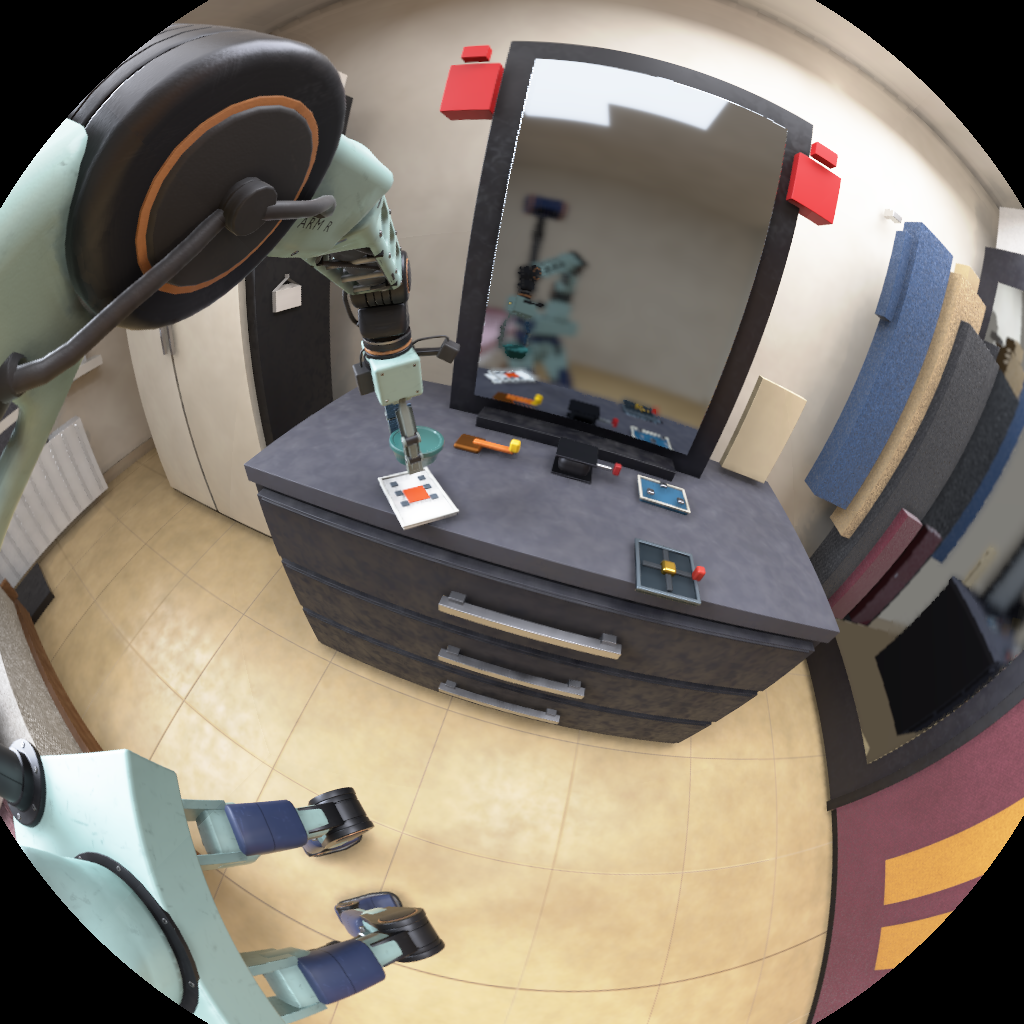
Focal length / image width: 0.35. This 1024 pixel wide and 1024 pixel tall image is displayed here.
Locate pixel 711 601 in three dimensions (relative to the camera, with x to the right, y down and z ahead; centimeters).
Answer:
(35.4, 15.9, 55.6)

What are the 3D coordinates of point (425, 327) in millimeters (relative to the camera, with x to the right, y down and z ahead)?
(-340, -725, 1256)

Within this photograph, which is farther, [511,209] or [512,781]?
[512,781]

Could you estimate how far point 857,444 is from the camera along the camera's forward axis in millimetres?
817

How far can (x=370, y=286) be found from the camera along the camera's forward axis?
0.970ft

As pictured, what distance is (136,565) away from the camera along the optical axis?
1077mm

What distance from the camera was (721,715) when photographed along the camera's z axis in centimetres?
78.8

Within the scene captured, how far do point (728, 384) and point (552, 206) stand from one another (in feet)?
1.900

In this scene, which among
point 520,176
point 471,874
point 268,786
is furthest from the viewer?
point 268,786

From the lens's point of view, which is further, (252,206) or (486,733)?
(486,733)

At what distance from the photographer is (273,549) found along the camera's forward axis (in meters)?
1.396

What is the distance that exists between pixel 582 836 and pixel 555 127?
1839mm

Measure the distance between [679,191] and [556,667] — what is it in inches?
42.98

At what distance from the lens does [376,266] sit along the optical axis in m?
0.225

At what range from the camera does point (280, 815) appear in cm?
31.9

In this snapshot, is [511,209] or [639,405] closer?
[511,209]

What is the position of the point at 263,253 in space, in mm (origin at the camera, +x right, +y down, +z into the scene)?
(-86, -90, 80)

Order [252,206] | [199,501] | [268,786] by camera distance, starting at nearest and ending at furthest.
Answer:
[252,206] → [268,786] → [199,501]

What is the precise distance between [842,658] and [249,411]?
266.0 centimetres

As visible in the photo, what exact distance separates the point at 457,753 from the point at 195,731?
0.937 metres

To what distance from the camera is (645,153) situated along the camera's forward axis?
441mm

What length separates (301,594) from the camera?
2.851 feet

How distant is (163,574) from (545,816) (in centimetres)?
188.3
